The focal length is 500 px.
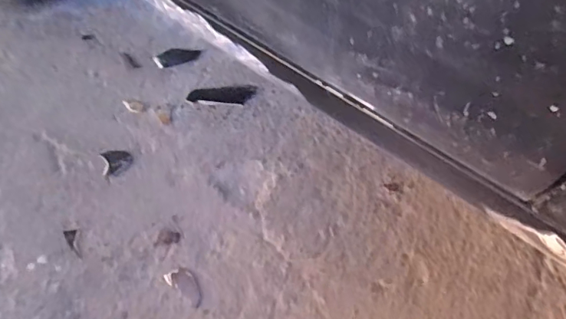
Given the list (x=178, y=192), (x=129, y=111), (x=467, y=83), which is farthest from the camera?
(x=129, y=111)

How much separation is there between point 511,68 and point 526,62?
11mm

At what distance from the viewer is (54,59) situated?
0.910m

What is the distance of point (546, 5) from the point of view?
0.242 meters

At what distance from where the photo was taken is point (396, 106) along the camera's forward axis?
0.383 m

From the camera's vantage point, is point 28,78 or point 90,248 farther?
point 28,78

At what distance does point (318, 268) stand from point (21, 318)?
1.185 ft

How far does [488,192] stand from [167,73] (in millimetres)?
649

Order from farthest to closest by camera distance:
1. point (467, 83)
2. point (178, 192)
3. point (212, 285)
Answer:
1. point (178, 192)
2. point (212, 285)
3. point (467, 83)

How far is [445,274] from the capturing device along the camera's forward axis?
65.5 centimetres

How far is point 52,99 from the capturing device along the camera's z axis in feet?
2.797

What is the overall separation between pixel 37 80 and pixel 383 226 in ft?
2.081

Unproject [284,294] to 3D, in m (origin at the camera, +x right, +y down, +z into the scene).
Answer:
(0.002, 0.168, 0.626)

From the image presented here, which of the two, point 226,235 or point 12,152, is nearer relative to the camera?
point 226,235

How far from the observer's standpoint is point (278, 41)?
43.9 cm

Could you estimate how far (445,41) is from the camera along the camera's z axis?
30.4 cm

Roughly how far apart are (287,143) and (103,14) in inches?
20.10

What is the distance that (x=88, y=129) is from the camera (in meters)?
0.804

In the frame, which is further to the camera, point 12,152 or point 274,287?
point 12,152

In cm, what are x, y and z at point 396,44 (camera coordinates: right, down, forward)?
(7.6, -7.7, 33.5)

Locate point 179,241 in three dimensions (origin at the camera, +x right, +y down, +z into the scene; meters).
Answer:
(-0.138, 0.110, 0.671)

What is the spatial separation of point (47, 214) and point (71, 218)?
0.115 ft

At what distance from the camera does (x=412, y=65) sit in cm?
33.9
